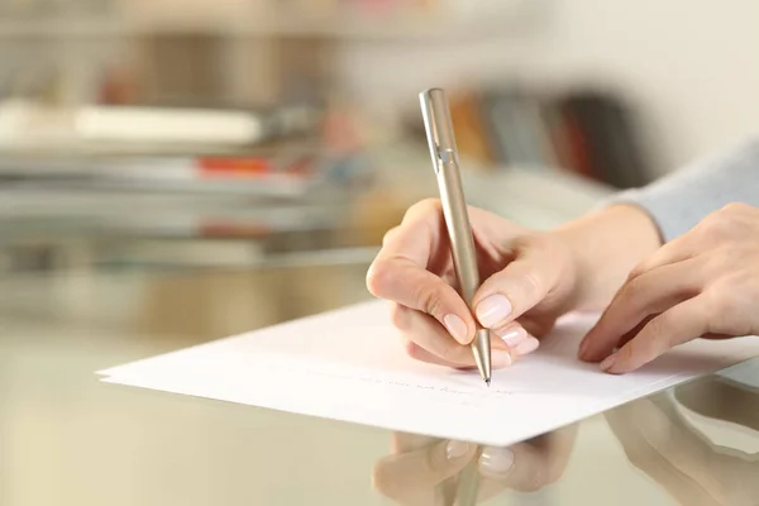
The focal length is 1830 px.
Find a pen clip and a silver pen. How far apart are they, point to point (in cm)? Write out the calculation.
Pen clip: at (438, 127), depth ≈ 82.9 cm
Silver pen: at (454, 210), depth ≈ 81.8 cm
Difference in the image plane ≈ 3.9 cm
Depth difference = 82.9 - 81.8 = 1.1 cm
Distance = sqrt(difference in the image plane^2 + depth difference^2) = sqrt(3.9^2 + 1.1^2) = 4.1 cm
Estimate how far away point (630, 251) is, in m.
0.94
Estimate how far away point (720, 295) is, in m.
0.80
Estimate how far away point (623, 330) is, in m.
0.81
